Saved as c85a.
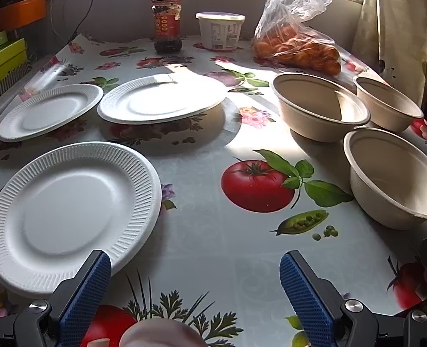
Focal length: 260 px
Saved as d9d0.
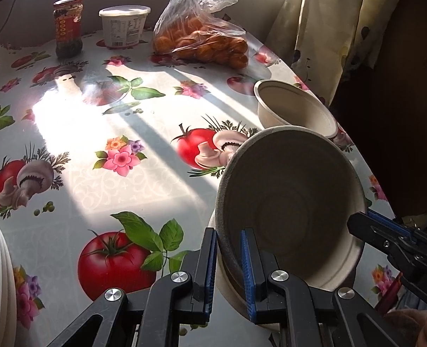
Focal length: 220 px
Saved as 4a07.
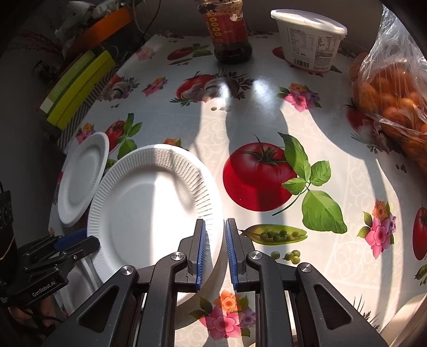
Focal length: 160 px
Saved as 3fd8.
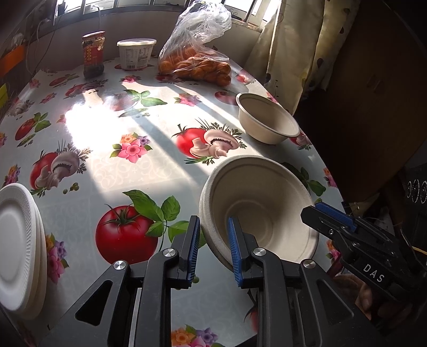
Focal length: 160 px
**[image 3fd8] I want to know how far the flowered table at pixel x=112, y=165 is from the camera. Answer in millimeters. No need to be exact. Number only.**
182

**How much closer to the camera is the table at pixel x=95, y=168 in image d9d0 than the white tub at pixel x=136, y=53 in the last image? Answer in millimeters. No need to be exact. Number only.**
108

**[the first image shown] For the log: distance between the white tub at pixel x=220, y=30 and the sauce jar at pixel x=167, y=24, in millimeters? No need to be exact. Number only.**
122

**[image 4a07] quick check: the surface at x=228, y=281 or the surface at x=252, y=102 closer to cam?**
surface at x=228, y=281

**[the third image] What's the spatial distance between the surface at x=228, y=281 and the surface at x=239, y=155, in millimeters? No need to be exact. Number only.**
116

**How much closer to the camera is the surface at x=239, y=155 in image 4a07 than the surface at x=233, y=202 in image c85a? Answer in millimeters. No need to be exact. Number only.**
60

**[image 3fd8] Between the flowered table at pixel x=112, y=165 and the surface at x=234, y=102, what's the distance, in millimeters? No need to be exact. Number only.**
296

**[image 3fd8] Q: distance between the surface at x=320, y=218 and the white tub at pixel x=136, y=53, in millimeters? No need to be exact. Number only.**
522

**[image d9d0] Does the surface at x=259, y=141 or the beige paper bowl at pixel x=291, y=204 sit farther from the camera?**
beige paper bowl at pixel x=291, y=204

